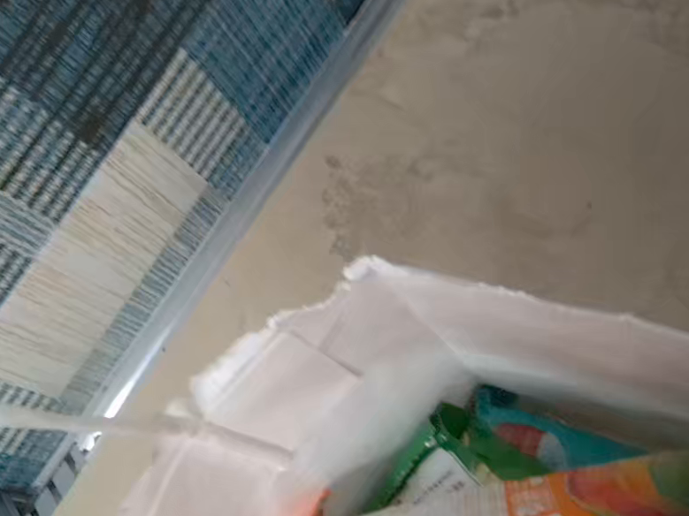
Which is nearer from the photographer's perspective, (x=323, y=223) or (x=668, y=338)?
(x=668, y=338)

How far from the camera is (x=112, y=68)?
1.530 ft

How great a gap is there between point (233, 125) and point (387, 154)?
17.4 centimetres

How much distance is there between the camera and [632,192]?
0.402 m

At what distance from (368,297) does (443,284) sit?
0.020 m

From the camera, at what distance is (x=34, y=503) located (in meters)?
0.552

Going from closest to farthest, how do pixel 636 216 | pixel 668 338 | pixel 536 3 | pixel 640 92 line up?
pixel 668 338 < pixel 636 216 < pixel 640 92 < pixel 536 3

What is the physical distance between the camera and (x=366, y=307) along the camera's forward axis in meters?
0.163

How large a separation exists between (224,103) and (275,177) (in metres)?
0.085

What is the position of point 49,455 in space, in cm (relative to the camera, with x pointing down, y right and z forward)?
(19.4, -30.8, 57.6)

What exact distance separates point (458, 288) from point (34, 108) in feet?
1.326

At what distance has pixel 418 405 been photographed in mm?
213

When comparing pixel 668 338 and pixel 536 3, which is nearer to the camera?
pixel 668 338

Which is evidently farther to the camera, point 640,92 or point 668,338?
point 640,92

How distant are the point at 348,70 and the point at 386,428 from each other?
1.355ft

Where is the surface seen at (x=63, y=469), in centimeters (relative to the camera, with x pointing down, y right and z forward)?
(19.4, -27.6, 54.1)

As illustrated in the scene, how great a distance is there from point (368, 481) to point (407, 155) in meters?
0.307

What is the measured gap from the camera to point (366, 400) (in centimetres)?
19.3

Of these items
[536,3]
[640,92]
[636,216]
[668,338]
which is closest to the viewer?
[668,338]

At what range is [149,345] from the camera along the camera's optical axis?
558 mm

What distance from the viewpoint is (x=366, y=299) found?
0.160 meters

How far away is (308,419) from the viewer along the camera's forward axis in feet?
0.596

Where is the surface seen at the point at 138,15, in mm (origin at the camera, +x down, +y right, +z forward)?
(-181, -167, 465)
